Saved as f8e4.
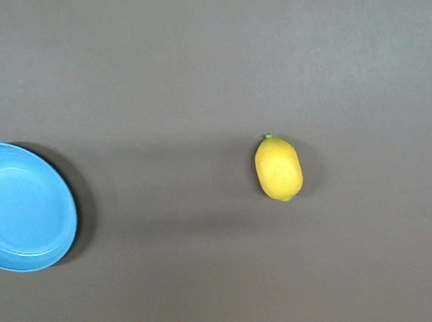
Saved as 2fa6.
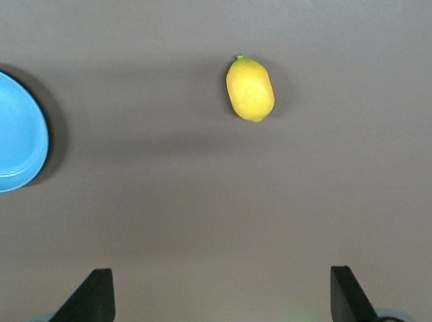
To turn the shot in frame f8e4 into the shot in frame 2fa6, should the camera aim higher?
no
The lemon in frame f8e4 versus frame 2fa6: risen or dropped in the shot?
dropped
